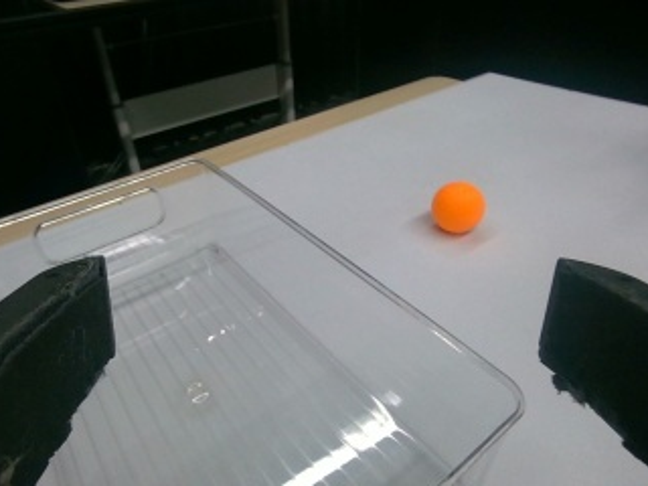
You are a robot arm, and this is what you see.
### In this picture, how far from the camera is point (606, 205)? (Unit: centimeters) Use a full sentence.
The distance from the camera to point (606, 205) is 40.0 centimeters.

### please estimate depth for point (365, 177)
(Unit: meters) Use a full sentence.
Relative to the camera, point (365, 177) sits at a depth of 0.454 meters.

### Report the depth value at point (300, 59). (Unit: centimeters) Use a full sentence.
Looking through the camera, point (300, 59) is about 226.7 centimeters away.

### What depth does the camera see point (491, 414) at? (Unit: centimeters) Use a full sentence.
From the lens, point (491, 414) is about 17.9 centimeters away.

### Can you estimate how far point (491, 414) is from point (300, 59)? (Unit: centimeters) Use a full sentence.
The real-world distance between point (300, 59) and point (491, 414) is approximately 233.0 centimeters.

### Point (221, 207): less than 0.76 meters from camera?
Yes

